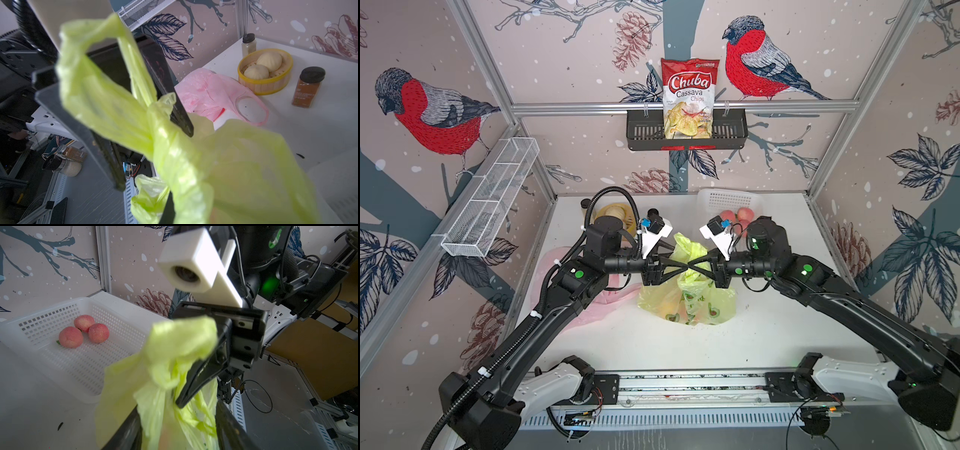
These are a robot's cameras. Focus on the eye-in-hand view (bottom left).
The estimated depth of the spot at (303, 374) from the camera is 74.9 cm.
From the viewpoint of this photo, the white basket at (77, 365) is 40.6 cm away.
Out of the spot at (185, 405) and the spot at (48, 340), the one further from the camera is the spot at (48, 340).
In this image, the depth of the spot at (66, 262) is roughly 56.9 cm.
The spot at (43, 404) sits 32.1 cm from the camera.
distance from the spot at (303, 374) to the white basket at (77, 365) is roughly 113.5 cm
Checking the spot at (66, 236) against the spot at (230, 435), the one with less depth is the spot at (230, 435).
